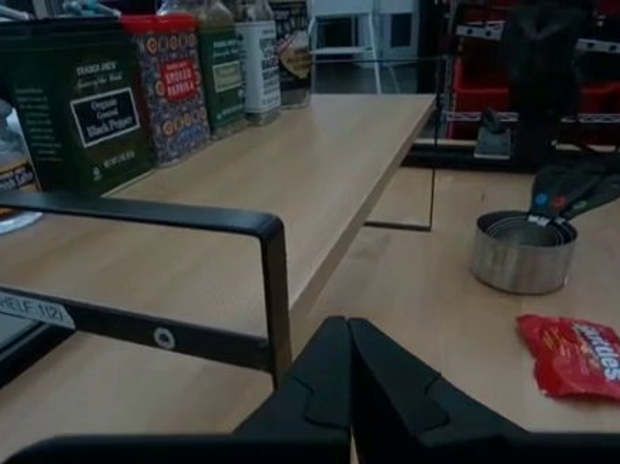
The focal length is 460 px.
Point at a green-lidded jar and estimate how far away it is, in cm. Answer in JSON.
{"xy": [66, 56], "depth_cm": 19.8}
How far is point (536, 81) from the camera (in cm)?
59.7
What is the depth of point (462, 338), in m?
0.354
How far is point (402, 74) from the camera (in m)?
5.257
